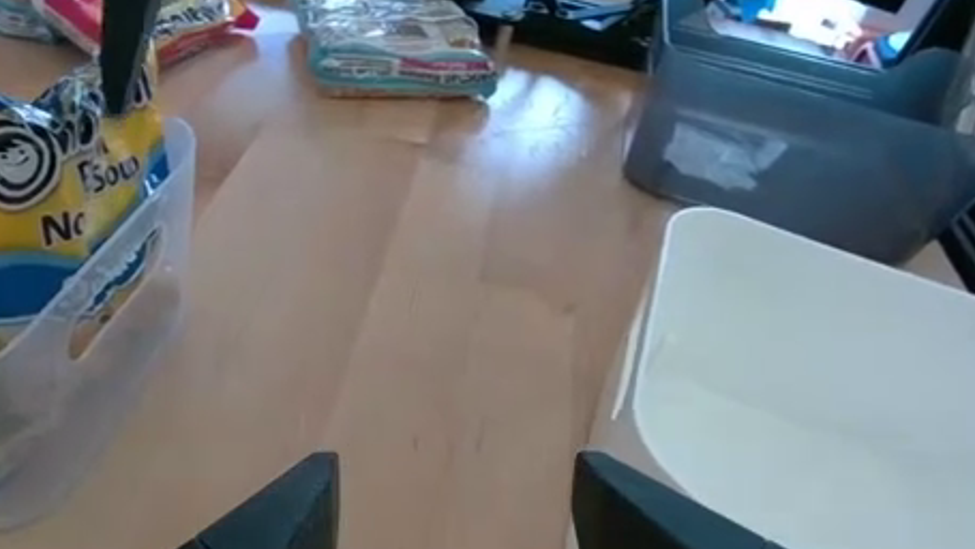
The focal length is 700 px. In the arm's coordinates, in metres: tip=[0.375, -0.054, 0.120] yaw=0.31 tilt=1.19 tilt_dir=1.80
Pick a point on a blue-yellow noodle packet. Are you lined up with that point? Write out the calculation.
Blue-yellow noodle packet: pixel (20, 176)
Going straight down, the gripper lands: below the image
Offset right in the image ≈ -0.105 m
Offset up in the image ≈ 0.096 m
Image right, in the arm's axes = (cos(yaw), sin(yaw)) = (cos(0.31), sin(0.31)) = (0.952, 0.305)
Image up, in the arm's axes = (-sin(yaw), cos(yaw)) = (-0.305, 0.952)
Move = offset right × image right + offset up × image up = -0.105 × (0.952, 0.305) + 0.096 × (-0.305, 0.952) = (-0.129, 0.059) m
Goal = tip + move = (0.375, -0.054) + (-0.129, 0.059) = (0.246, 0.005) m
Length of the move = √((-0.129)² + 0.059²) = 0.142 m
Lined up (within 0.02 m)? 0.142 ≥ 0.02, so no
